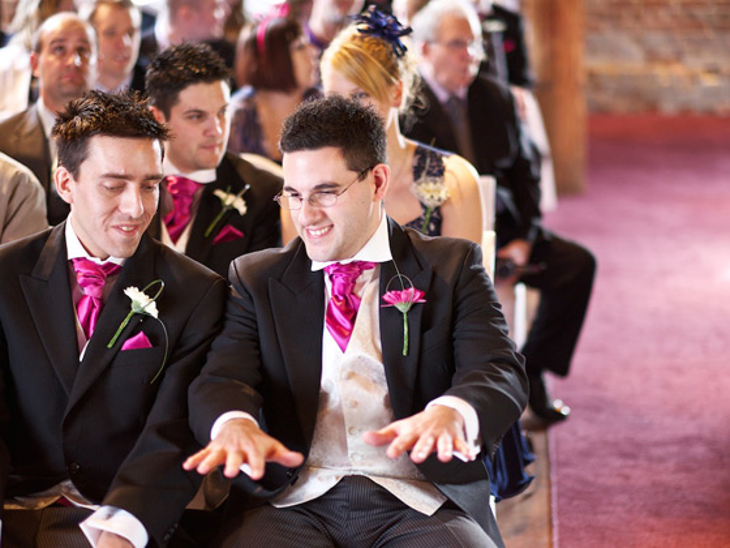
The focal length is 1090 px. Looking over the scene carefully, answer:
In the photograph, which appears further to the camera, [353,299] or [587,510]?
[587,510]

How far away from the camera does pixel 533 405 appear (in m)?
4.65

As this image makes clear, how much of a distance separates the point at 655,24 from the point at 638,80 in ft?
2.58

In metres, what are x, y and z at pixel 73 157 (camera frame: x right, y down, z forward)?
(-0.68, -0.27, 2.55)

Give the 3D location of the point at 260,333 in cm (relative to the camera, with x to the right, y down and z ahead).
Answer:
(-24, 14, 253)

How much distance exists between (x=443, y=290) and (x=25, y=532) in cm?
109

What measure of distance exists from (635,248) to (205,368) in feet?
18.4

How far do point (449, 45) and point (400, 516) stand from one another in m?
2.46

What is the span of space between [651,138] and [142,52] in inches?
302

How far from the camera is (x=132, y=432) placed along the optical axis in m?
2.52

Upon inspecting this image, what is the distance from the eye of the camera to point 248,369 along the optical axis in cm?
247

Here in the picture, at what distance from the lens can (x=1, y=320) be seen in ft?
8.17

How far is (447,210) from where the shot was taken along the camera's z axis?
3543 millimetres

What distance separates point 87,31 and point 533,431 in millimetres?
2412

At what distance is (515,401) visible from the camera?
2.36 m

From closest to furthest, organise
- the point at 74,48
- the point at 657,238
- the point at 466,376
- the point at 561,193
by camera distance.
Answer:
the point at 466,376 → the point at 74,48 → the point at 657,238 → the point at 561,193

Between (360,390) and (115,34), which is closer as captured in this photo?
(360,390)

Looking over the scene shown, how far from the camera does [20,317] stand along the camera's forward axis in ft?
8.15

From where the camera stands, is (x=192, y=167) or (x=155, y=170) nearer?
(x=155, y=170)

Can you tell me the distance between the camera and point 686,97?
1403cm

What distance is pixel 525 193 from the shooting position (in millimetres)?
4804

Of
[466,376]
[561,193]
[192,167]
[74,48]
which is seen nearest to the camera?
[466,376]

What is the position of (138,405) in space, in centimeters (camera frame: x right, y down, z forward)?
(-52, 30, 250)
